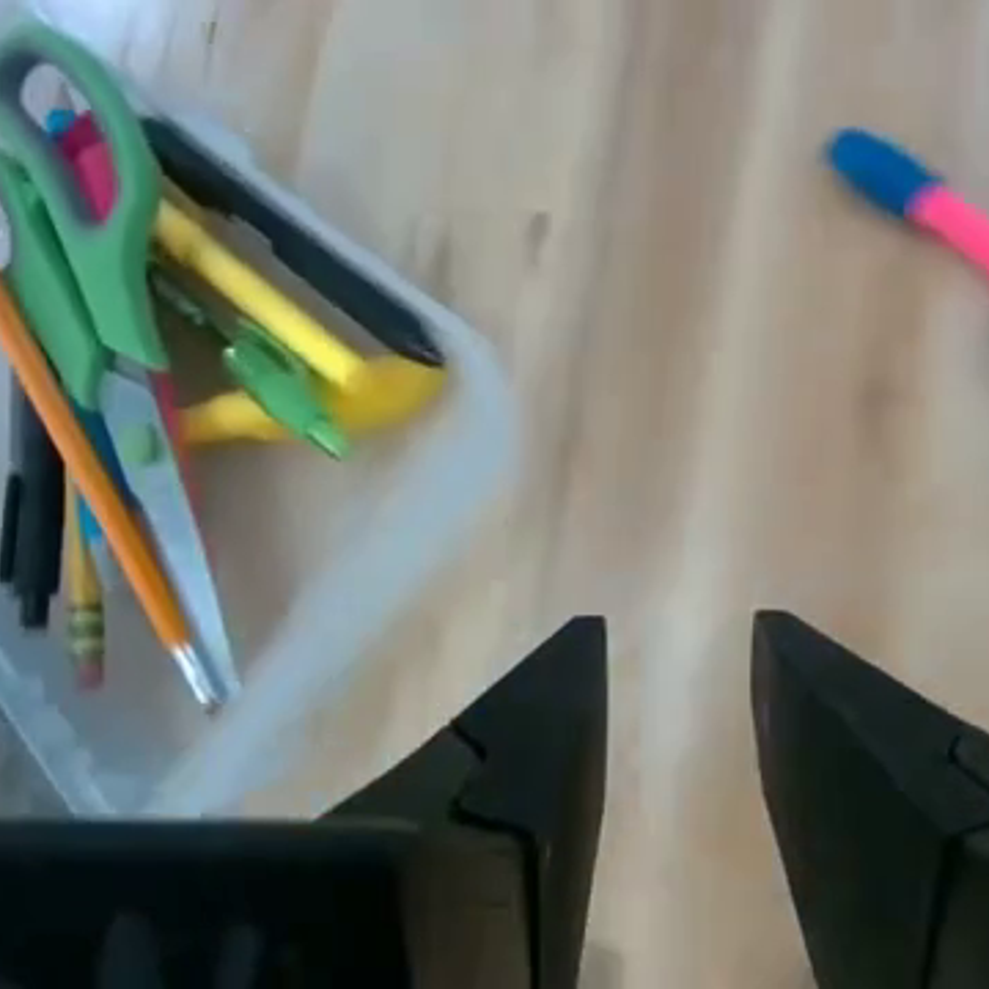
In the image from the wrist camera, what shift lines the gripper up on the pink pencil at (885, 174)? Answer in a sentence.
Shift it 4.7 cm right and 5.7 cm up.
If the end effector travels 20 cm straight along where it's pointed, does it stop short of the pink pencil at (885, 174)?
no
